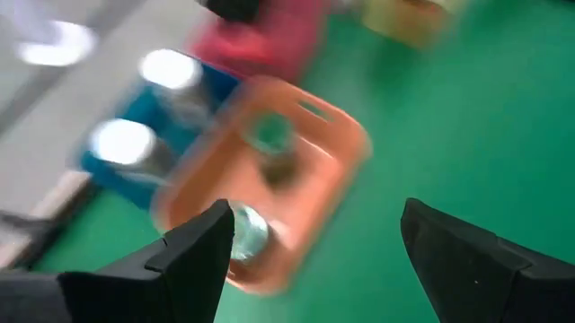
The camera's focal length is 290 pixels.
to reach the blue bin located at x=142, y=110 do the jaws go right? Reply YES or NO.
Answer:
NO
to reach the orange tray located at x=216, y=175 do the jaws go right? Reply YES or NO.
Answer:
NO
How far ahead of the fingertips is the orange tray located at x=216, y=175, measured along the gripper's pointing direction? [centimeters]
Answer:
22.2
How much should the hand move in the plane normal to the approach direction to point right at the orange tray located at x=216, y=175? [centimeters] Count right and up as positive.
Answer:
(-9.7, -7.4)
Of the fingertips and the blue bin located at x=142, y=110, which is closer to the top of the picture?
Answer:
the blue bin located at x=142, y=110
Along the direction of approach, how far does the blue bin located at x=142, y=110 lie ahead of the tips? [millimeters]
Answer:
282
